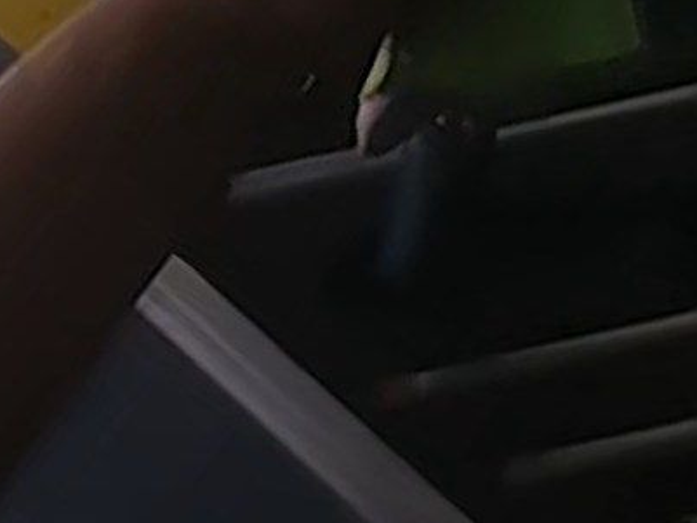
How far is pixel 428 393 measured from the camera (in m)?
0.479

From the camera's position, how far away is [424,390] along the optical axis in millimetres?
479

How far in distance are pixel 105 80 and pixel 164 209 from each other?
0.040 metres

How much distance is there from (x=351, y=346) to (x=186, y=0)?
172 millimetres

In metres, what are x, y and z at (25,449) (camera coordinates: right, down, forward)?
(-0.088, 0.051, 0.384)

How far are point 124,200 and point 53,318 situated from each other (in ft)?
0.122

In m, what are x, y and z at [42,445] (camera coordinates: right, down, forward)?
(-0.084, 0.051, 0.385)

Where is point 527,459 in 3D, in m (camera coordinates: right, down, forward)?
(0.062, 0.069, 0.473)

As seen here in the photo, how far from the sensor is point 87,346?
0.380 m

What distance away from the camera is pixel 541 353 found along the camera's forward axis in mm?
480

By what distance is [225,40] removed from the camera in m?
0.359

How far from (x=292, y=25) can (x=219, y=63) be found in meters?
0.021

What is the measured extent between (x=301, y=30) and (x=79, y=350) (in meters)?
0.105

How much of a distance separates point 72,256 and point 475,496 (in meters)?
0.175

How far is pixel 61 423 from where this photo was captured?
0.385 meters

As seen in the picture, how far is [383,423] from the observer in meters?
0.479

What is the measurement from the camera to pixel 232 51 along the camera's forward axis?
1.191 ft

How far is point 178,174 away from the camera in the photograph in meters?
0.373
